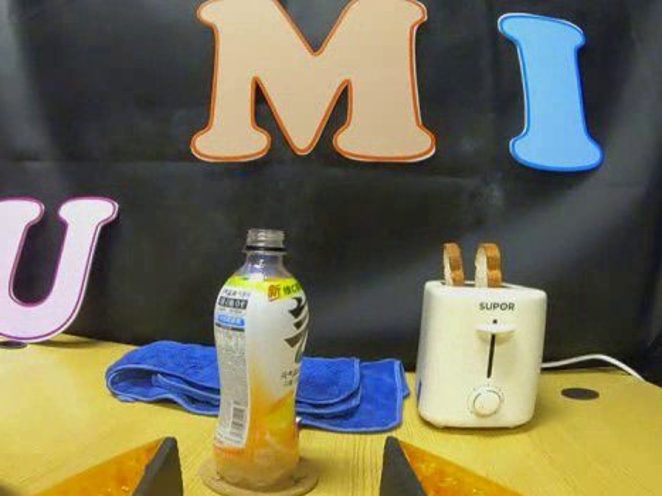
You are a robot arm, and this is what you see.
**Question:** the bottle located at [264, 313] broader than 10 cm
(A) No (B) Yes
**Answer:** (A) No

